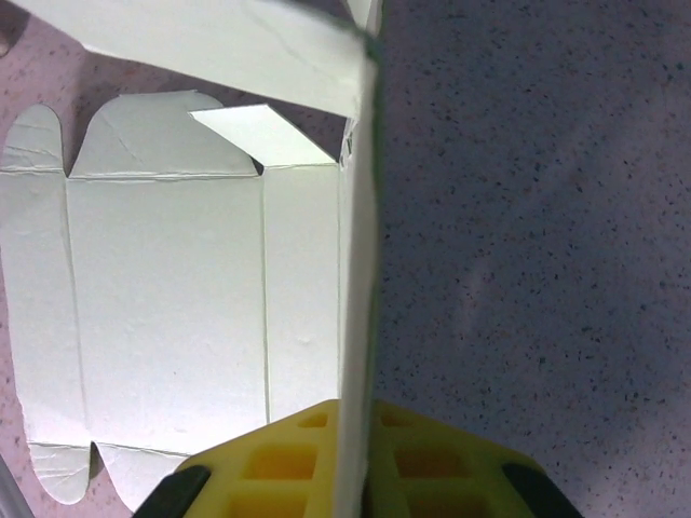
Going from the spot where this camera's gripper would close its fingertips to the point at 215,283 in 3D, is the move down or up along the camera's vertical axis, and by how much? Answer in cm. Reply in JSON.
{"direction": "up", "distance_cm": 2.6}

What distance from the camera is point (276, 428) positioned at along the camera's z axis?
75 mm

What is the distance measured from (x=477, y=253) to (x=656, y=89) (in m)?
0.15

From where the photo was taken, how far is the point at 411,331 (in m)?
0.24

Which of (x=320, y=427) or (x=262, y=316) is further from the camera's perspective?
(x=262, y=316)

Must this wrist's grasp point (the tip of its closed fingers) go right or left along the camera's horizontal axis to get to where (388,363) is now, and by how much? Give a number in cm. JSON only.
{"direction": "right", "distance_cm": 2.2}

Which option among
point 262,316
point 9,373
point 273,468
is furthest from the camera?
point 9,373

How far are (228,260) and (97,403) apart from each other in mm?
99

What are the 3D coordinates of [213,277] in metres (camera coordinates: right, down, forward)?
(-0.058, 0.006, 0.184)

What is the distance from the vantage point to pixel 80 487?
0.732 feet

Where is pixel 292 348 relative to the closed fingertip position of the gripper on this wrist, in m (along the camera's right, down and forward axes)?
(-0.025, 0.001, 0.085)

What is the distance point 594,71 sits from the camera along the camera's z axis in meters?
0.25

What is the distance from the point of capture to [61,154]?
206 mm

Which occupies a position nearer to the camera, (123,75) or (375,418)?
(375,418)

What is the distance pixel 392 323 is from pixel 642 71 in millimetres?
210

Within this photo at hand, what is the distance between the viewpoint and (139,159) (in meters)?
0.20

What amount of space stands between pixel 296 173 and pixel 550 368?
0.18 meters

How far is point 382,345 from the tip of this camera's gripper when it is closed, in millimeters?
147

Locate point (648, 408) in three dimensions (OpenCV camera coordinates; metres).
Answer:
(0.175, 0.084, 0.242)

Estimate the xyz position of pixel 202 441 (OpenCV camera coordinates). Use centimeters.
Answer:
(-6.7, 8.2, 19.3)

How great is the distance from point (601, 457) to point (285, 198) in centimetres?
23.1

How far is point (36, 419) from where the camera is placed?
0.21 meters

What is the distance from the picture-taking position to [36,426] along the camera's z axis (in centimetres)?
21.6

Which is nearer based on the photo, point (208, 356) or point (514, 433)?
point (208, 356)

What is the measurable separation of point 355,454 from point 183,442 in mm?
160

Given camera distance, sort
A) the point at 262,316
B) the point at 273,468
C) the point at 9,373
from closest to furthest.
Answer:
the point at 273,468 → the point at 262,316 → the point at 9,373

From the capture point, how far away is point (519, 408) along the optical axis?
240 mm
